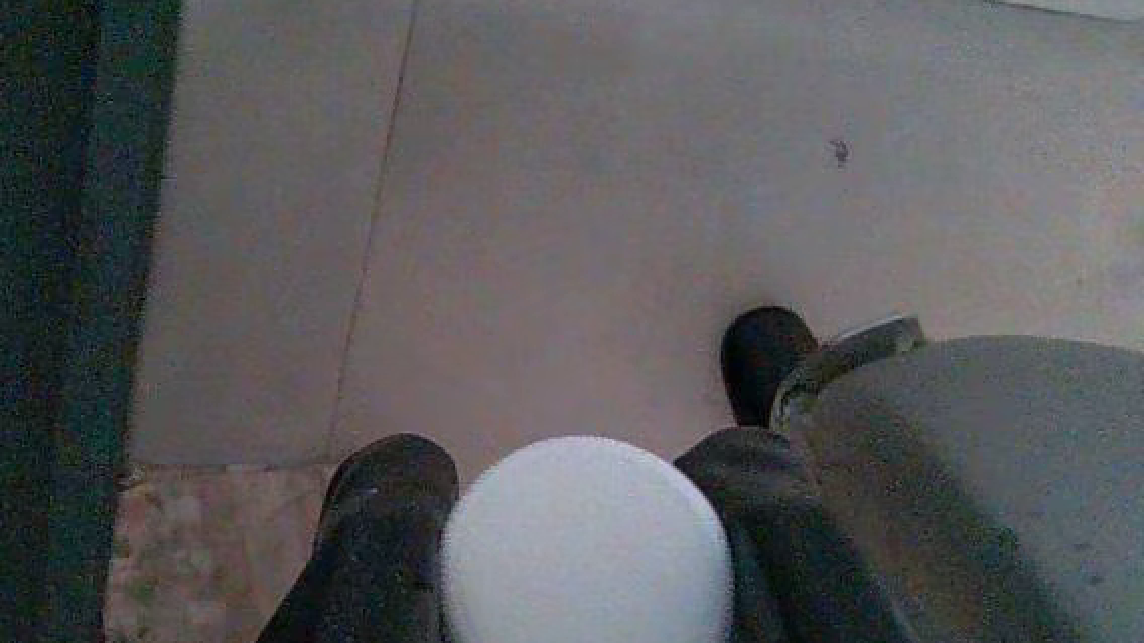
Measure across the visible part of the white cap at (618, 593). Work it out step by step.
Actual span ≈ 2.7 cm
Edge pixels: (444, 593), (732, 593)
Span in pixels = 732 - 444 = 288 px
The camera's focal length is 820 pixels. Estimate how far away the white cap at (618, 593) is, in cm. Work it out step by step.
Distance from the camera = focal length × actual span / span in pixels = 820 × 2.7 / 288 = 7.7 cm
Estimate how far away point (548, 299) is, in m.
0.666
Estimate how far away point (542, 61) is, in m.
0.637
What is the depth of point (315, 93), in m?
0.677
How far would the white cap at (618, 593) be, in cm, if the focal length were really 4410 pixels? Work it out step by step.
Distance from the camera = focal length × actual span / span in pixels = 4410 × 2.7 / 288 = 41.3 cm
